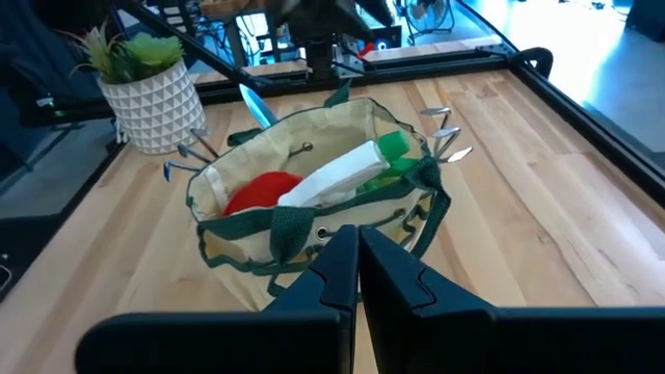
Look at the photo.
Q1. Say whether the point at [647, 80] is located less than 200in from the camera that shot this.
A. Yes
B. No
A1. A

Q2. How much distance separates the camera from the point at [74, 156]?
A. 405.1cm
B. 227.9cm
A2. B

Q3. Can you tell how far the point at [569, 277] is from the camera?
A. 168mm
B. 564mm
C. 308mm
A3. C

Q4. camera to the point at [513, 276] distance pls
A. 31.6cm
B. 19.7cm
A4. A

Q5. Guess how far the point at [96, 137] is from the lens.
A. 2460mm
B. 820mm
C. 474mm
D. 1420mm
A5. A

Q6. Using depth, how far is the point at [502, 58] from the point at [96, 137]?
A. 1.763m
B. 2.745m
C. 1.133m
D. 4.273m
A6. B

